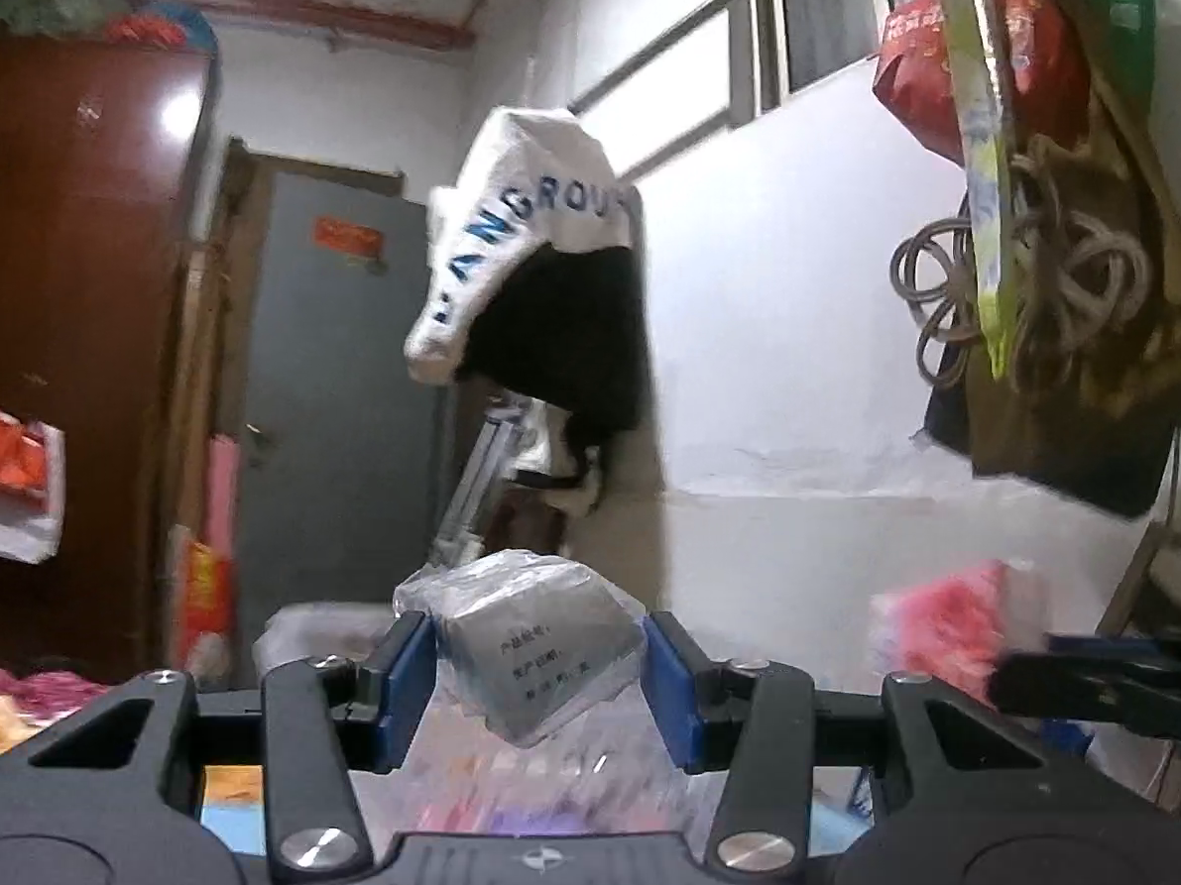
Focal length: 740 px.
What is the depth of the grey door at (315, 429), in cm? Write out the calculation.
True size ~ 76.7 cm
Edges: (246, 425), (440, 438)
Apparent size = sqrt((440 - 246)**2 + (438 - 425)**2) = 194 px
Distance from the camera = focal length * true size / apparent size = 740 * 76.7 / 194 = 292.6 cm
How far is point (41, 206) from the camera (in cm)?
195.8
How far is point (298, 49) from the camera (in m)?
2.834
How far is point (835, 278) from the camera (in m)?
1.031
